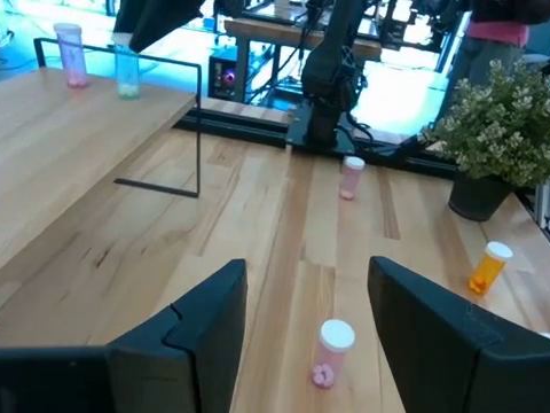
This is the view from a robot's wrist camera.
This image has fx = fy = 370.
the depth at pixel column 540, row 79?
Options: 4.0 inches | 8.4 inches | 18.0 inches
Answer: 18.0 inches
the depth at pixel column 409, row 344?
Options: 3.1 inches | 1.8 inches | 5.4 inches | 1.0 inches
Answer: 3.1 inches
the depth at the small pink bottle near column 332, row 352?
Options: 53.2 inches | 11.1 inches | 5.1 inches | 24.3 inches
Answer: 11.1 inches
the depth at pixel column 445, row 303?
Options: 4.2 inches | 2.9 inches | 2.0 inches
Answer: 2.9 inches
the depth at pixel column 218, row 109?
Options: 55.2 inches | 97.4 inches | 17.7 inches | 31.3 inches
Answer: 31.3 inches
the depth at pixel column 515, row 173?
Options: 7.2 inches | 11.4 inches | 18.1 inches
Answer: 18.1 inches
